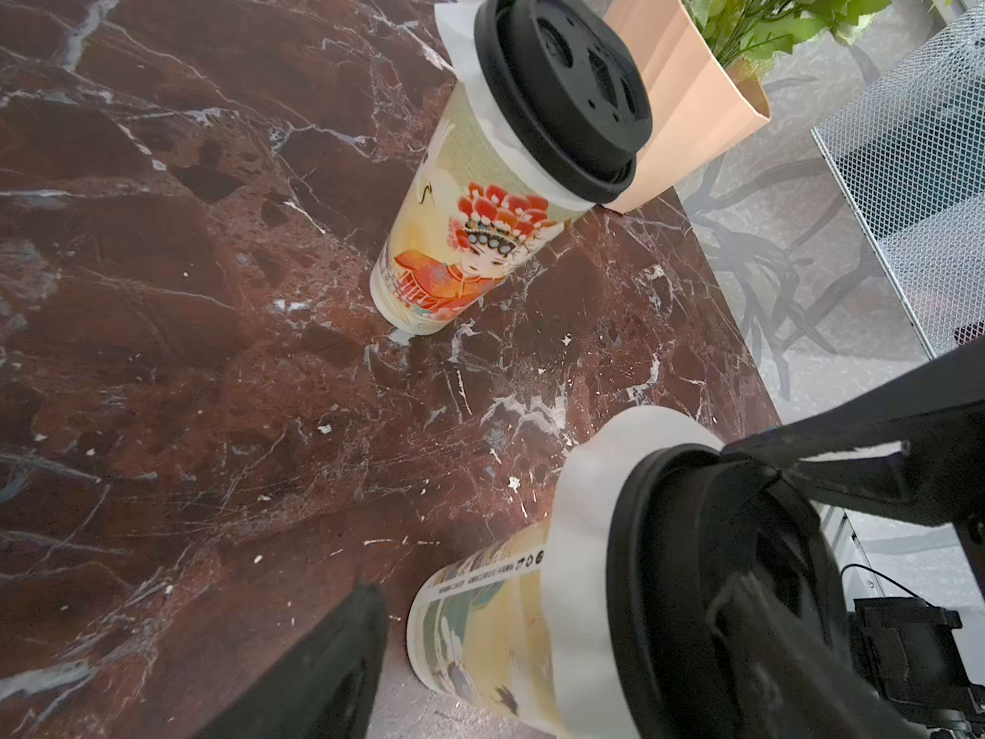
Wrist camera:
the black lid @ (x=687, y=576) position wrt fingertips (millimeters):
right by 31, up by 5 and forward by 3
